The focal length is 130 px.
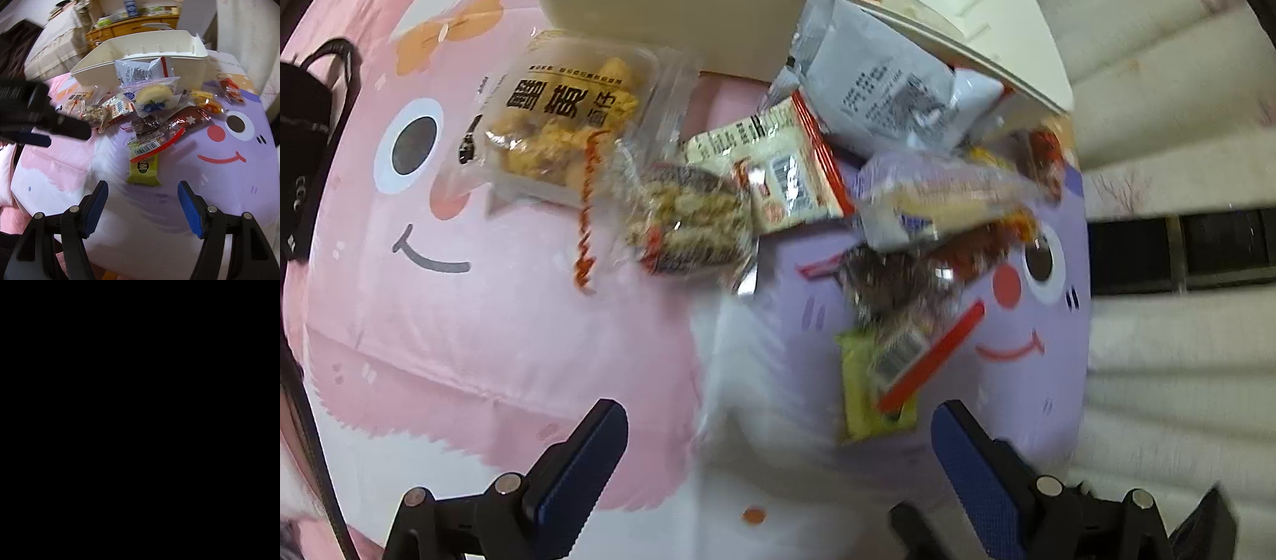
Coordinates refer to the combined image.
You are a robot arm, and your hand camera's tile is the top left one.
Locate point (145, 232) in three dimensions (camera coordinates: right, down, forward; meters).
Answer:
(0.007, 0.123, 0.146)

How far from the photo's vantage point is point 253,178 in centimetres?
14.0

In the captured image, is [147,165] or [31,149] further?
[31,149]

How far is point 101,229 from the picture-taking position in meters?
0.16

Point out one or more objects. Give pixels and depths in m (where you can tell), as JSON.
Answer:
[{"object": "green packet", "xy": [143, 170], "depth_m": 0.174}, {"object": "cloth", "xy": [228, 183], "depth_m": 0.151}, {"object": "wooden cabinet", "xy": [134, 28]}, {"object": "cream bin", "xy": [142, 58], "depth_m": 0.207}]

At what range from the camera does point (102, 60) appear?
382 millimetres

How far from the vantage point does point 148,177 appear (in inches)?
6.66

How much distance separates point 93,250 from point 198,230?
0.18m

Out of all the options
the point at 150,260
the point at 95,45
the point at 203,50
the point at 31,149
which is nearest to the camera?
the point at 150,260

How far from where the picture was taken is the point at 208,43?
0.52 m

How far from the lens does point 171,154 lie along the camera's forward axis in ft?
0.64

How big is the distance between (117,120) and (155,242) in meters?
0.21

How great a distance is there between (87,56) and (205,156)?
40.1 cm

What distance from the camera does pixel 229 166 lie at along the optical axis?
16.3cm

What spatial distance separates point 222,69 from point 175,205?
37.1 centimetres

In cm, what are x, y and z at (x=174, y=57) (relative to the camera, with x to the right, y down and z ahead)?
(5.7, -14.4, 19.0)

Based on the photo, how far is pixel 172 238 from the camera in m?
0.13

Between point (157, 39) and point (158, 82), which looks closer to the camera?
point (158, 82)
